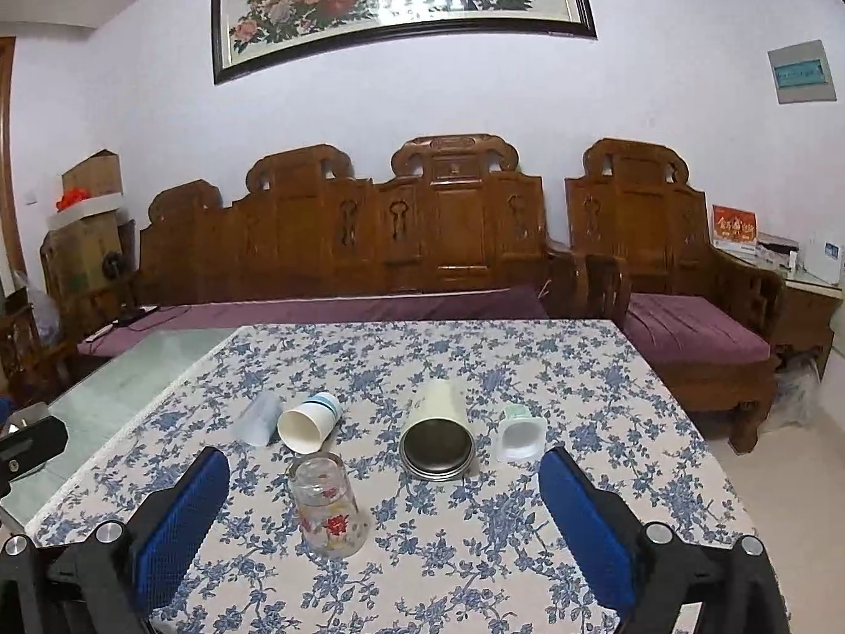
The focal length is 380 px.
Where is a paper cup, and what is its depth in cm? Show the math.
Location: (304, 426)
Edges: (283, 441), (341, 407)
Apparent span = √((341 − 283)² + (441 − 407)²) = 67 px
Physical span ≈ 9.8 cm
Distance = focal length × physical span ÷ apparent span = 380 × 9.8 ÷ 67 = 55.6 cm
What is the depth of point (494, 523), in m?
0.378
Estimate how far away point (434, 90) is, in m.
1.349
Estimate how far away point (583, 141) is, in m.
1.287
